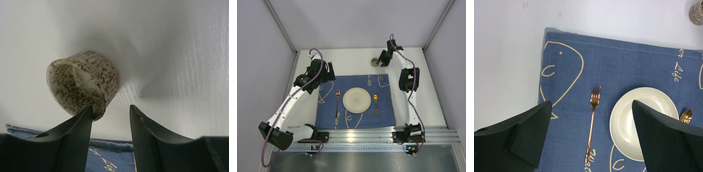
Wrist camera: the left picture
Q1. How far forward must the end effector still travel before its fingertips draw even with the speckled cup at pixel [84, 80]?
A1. 1.1 inches

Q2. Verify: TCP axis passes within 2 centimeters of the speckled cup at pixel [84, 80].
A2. Nope

